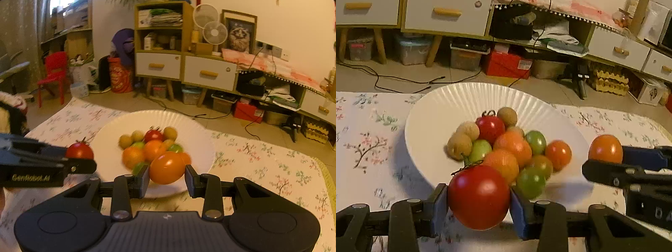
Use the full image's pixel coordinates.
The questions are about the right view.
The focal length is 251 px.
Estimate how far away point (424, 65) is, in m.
1.146
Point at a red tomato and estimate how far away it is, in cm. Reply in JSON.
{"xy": [479, 196], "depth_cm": 13.1}
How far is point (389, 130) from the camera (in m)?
0.285
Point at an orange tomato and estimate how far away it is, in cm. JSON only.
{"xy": [605, 148], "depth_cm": 18.3}
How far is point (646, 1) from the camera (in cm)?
103.1
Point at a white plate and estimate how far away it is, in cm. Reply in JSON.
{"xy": [452, 101], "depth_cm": 30.0}
